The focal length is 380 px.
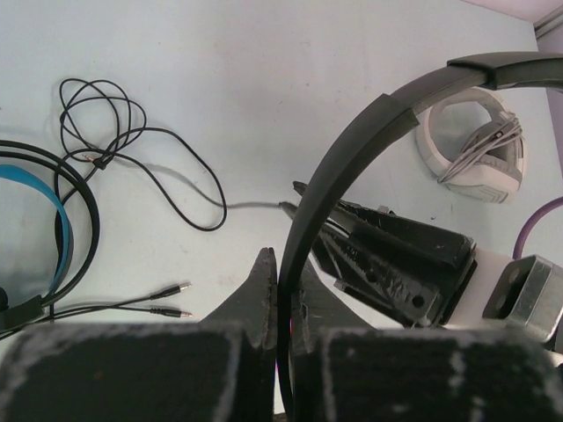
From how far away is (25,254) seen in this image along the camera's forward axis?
15.85 inches

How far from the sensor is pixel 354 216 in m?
0.273

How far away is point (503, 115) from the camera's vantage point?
0.605m

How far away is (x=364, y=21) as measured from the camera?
64.1cm

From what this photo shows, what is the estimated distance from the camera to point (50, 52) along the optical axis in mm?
450

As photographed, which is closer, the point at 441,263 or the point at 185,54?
the point at 441,263

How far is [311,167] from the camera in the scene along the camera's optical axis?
0.549 meters

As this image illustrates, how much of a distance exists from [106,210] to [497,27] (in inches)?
32.85

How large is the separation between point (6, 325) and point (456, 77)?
404mm

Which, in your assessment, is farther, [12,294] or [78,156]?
[78,156]

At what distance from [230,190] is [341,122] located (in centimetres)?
21.3

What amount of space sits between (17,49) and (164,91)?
164 mm

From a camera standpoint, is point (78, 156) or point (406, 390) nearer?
point (406, 390)

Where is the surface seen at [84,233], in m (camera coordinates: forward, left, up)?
(0.425, 0.219, -0.025)

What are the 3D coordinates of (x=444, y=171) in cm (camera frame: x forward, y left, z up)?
(58.4, -25.6, 6.1)

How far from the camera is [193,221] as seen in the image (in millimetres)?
473

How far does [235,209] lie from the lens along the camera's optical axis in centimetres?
49.5

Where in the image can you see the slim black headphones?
[375, 119]
